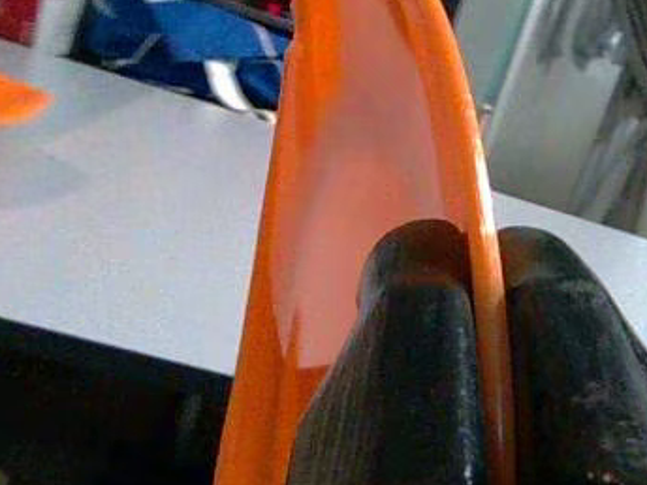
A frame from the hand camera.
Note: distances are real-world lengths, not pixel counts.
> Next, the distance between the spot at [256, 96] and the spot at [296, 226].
Approximately 38.5in.
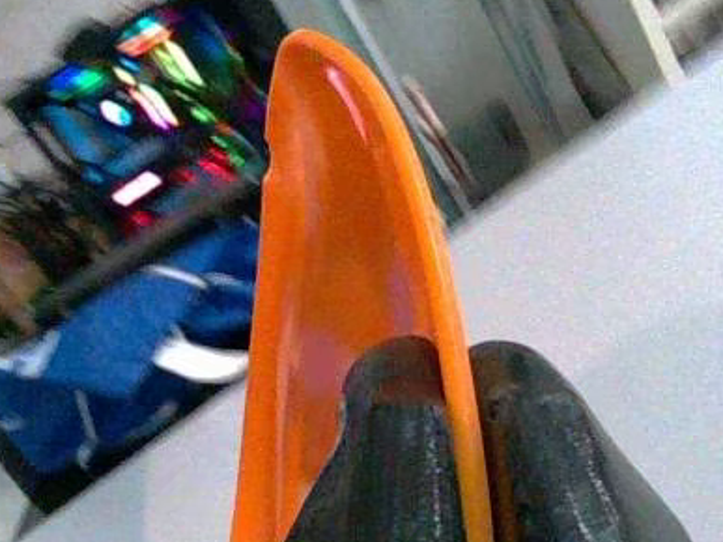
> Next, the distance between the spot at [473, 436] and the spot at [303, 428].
Approximately 5.0in.
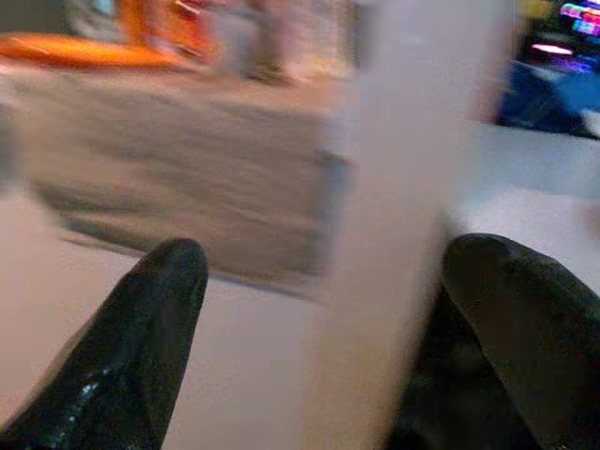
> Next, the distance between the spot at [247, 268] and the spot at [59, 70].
Approximately 10.4in.
